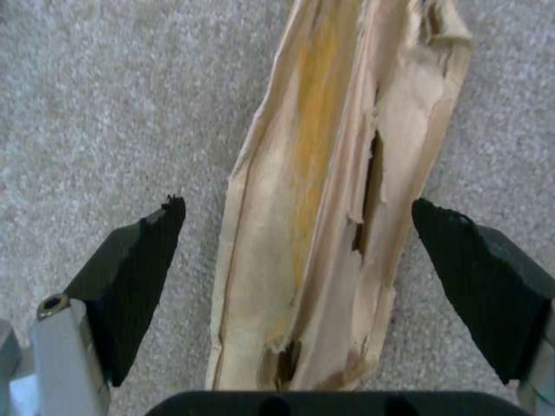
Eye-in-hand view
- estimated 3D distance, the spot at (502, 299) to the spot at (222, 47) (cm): 14.5
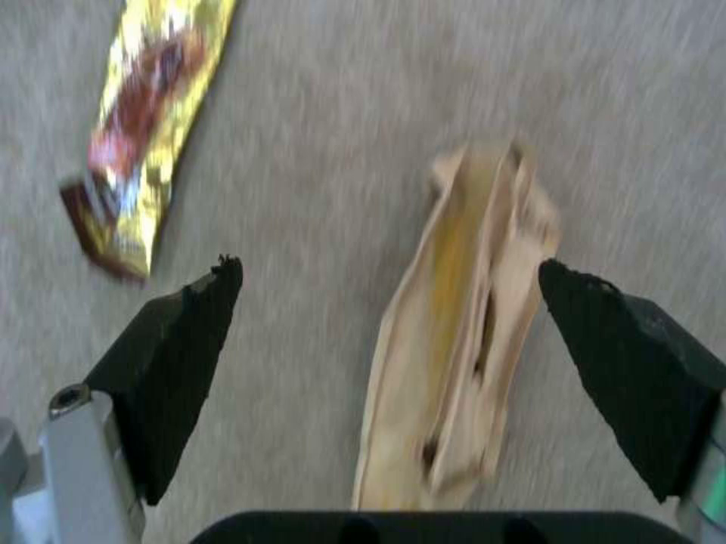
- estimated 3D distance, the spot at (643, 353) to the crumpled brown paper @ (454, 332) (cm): 10.7
